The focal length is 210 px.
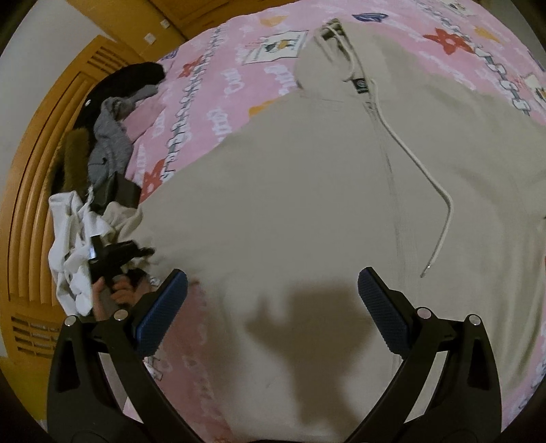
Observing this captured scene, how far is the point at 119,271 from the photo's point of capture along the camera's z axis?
29.8cm

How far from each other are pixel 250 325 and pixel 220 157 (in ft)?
1.144

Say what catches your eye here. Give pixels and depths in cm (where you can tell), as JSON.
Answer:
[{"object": "orange wooden headboard", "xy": [44, 143]}, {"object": "pink patterned bed cover", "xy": [218, 82], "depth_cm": 54.5}, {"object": "beige zip hoodie", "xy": [307, 191], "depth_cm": 33.9}, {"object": "white drawstring", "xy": [450, 211], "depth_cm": 23.2}]

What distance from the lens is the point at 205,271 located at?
37.9 cm

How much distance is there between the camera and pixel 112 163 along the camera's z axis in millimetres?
517

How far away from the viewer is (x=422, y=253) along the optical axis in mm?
239

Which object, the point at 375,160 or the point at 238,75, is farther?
the point at 238,75

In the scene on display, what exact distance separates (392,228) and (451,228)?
101 millimetres

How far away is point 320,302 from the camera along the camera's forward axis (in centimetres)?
28.3

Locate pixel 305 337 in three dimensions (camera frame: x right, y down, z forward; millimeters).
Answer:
(49, 187, 276)

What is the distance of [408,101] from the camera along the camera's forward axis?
0.296 m

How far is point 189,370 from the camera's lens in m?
0.326

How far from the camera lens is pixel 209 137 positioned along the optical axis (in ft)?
1.604

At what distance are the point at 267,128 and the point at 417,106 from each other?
1.015 ft

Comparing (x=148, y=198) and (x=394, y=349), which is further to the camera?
(x=148, y=198)

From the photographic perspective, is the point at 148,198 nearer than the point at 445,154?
No

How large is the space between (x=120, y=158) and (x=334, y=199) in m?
0.660

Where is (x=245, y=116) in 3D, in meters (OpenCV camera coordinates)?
(-0.068, -0.233, 0.463)
